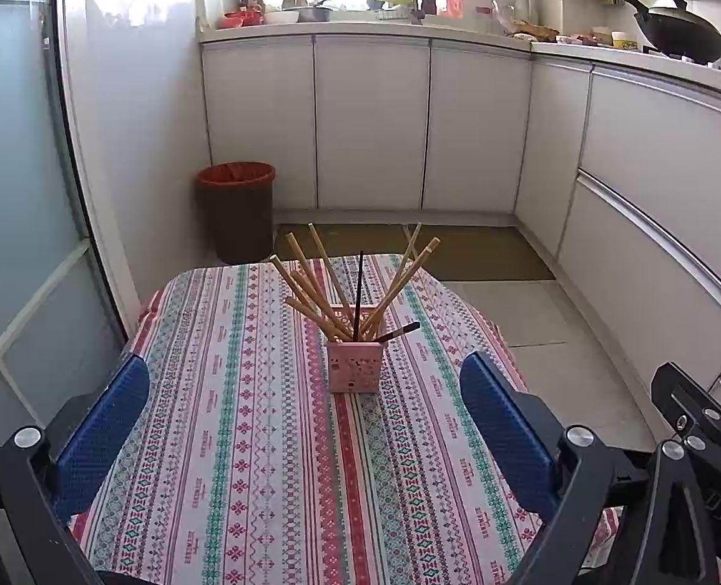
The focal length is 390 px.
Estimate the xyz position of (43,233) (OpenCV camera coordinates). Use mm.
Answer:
(-399, -65, 361)

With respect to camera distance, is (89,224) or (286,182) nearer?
(89,224)

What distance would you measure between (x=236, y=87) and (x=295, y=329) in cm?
98.4

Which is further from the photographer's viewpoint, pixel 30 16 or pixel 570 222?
pixel 570 222

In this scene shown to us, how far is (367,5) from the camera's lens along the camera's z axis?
57.46 inches

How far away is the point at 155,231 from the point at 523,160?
4.319 ft

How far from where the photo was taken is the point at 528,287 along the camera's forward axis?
120.4 centimetres

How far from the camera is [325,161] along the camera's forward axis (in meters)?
1.33

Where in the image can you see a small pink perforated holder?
[353,366]

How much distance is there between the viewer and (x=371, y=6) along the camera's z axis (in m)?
1.46

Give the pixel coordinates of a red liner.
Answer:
(236, 173)

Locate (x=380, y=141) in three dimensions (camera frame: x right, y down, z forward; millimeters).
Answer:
(81, -534, 1297)

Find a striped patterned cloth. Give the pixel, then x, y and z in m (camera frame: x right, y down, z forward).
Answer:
(281, 466), at (-0.085, 0.207, 0.414)

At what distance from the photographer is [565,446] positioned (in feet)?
0.24

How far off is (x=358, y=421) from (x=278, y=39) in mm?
1188

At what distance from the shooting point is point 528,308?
111.8cm

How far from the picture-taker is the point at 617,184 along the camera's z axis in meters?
0.82

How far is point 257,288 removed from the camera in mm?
702

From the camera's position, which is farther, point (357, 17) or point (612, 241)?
point (357, 17)

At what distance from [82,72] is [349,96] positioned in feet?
3.20
